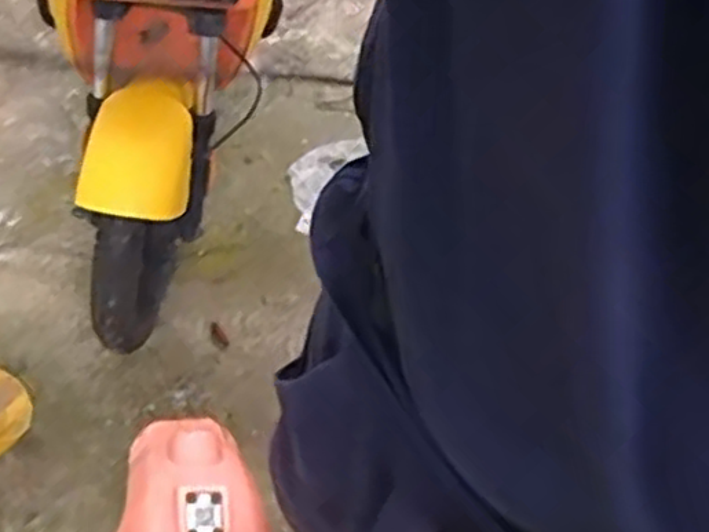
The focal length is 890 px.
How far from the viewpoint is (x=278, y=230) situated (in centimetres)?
157.5

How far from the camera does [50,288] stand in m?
1.52

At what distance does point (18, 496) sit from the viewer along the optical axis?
51.62 inches

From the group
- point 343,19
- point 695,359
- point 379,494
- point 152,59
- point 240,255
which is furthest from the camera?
point 343,19

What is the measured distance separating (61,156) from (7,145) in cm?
11.5

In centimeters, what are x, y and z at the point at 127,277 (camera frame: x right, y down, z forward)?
(-30.5, 1.6, 116.1)

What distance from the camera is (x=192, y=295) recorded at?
59.26 inches

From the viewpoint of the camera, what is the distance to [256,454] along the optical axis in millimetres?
1398

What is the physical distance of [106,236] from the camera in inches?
45.91

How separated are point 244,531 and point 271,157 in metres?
0.93

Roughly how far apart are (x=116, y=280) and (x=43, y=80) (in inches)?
32.65

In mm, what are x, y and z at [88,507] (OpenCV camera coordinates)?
(-401, 364, 1308)

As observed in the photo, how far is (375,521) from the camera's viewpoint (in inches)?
21.17

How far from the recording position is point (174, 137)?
1191 mm

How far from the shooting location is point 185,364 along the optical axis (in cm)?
145.9

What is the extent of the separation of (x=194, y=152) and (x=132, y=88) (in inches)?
4.89

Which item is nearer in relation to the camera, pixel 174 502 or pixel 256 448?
pixel 174 502

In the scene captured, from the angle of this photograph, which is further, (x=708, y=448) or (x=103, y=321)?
(x=103, y=321)

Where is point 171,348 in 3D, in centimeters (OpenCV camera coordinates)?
(-30.8, 13.8, 146.4)

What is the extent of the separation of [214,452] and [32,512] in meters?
0.48

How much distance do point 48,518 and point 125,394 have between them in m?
0.22

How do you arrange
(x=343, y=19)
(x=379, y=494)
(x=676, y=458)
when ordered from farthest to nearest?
(x=343, y=19) > (x=379, y=494) > (x=676, y=458)

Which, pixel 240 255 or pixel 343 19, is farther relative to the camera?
pixel 343 19
